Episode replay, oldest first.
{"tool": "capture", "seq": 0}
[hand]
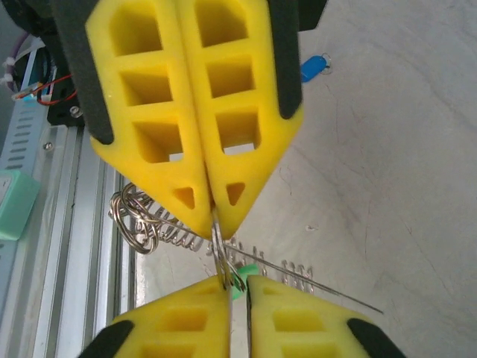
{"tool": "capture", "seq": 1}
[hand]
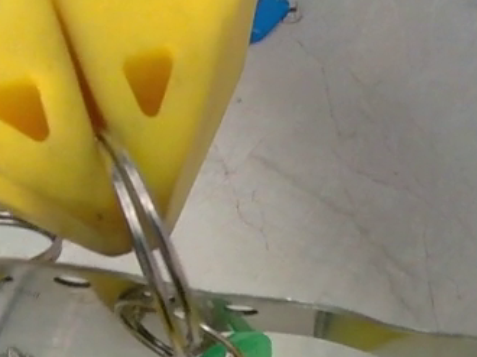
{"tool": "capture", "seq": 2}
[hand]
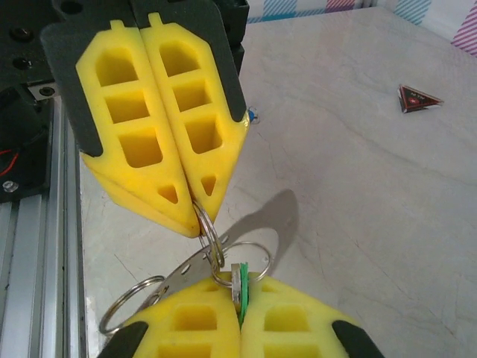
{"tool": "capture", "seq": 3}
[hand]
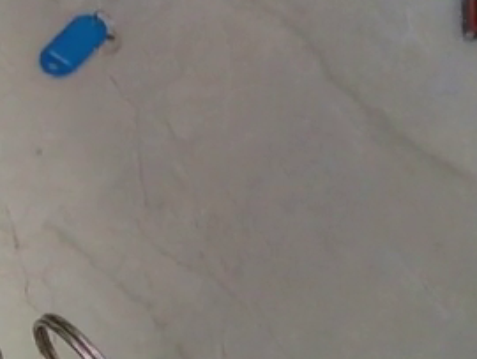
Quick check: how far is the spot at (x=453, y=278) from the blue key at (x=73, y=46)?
About 232 mm.
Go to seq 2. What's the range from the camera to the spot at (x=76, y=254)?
Maybe 280 mm.
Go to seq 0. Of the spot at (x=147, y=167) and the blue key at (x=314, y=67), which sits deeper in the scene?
The blue key at (x=314, y=67) is deeper.
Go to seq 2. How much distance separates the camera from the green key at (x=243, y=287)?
Close to 76 mm.
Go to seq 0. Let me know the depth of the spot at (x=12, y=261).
It's about 267 mm away.
